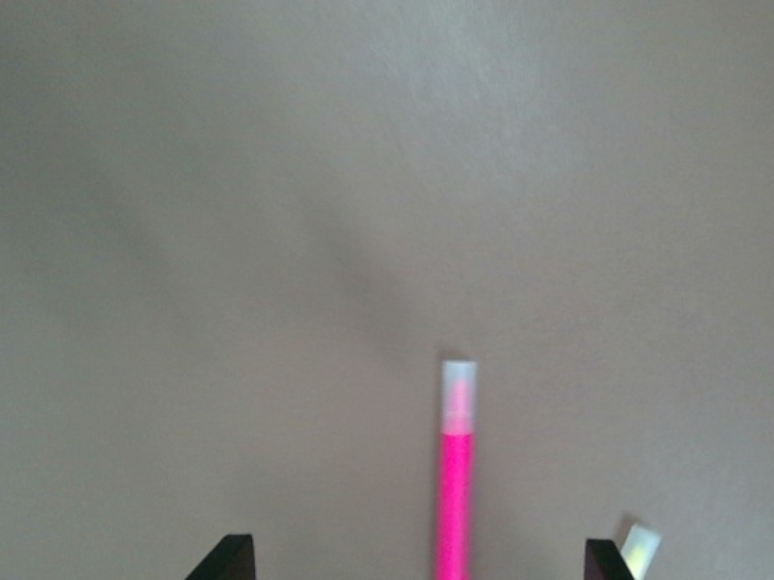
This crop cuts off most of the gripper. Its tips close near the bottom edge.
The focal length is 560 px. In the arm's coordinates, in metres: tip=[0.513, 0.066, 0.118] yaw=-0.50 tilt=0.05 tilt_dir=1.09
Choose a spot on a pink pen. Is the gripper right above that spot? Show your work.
Pink pen: pixel (452, 535)
Going straight down, the gripper lands at: (438, 453)
Gap right in the picture ≈ 0.007 m
Gap up in the picture ≈ -0.040 m
Picture right, in the arm's axes = (cos(yaw), sin(yaw)) = (cos(-0.50), sin(-0.50)) = (0.878, -0.479)
Picture up, in the arm's axes = (-sin(yaw), cos(yaw)) = (0.479, 0.878)
Move = gap right × picture right + gap up × picture up = 0.007 × (0.878, -0.479) + (-0.040) × (0.479, 0.878) = (-0.013, -0.038) m
Goal = tip + move = (0.513, 0.066) + (-0.013, -0.038) = (0.500, 0.028) m
Length of the move = √((-0.013)² + (-0.038)²) = 0.040 m
Lined up (within 0.02 m)? 0.040 ≥ 0.02, so no
